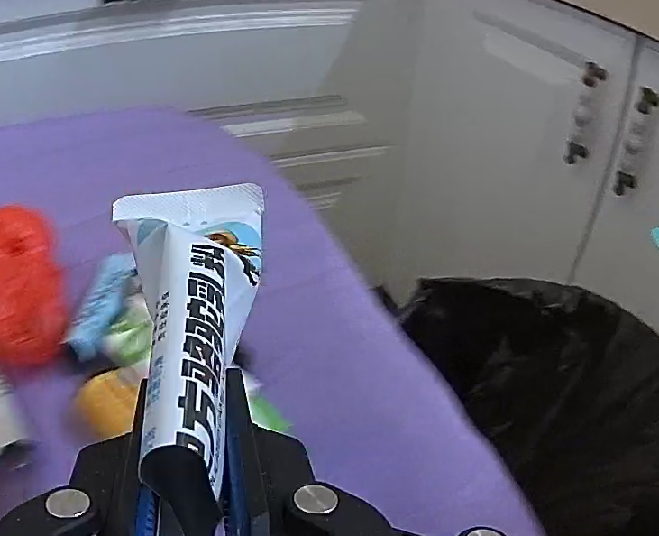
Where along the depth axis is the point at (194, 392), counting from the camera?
about 8.4 cm
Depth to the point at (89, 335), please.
about 21.1 cm
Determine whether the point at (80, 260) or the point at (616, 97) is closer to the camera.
the point at (80, 260)
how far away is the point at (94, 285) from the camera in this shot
about 26.3 cm
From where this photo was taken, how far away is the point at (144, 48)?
about 65.6 cm
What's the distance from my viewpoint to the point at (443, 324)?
about 41.6 cm
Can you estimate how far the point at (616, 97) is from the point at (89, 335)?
about 56.5 cm
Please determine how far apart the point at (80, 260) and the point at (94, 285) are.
about 2.6 cm
